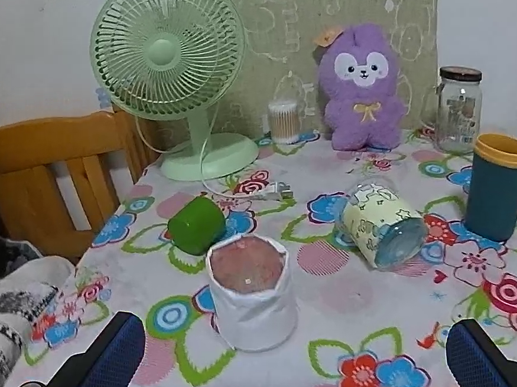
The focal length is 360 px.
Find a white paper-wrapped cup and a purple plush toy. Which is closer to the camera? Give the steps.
White paper-wrapped cup: at (252, 320), depth: about 26.3 cm
Purple plush toy: at (360, 65), depth: about 57.3 cm
Compare the depths: 26.3 < 57.3
Closer to the camera: white paper-wrapped cup
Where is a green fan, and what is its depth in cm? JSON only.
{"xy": [166, 49], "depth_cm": 42.3}
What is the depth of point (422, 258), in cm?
36.4
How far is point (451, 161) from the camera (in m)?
0.562
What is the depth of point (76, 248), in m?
0.846
